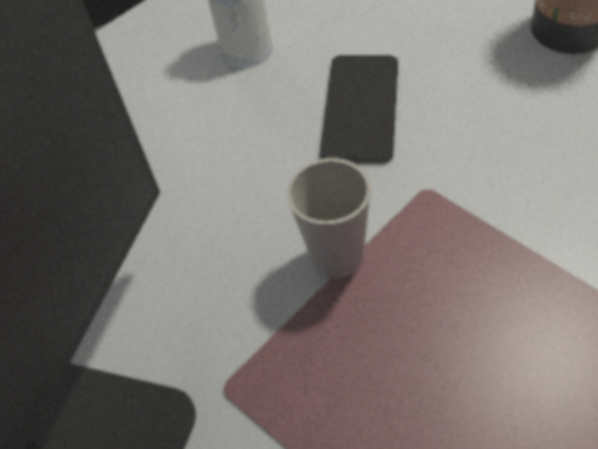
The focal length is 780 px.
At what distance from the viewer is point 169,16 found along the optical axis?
3.168ft

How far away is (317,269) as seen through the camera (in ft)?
2.329

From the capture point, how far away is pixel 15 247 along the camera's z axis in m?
0.513

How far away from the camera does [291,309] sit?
0.696 metres

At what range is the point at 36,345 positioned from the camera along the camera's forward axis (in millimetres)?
553

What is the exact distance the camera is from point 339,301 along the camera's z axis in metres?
0.692

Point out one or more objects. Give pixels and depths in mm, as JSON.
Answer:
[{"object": "bottle", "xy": [237, 2], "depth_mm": 826}, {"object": "phone", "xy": [360, 108], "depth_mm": 826}]

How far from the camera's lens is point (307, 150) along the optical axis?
0.809 m
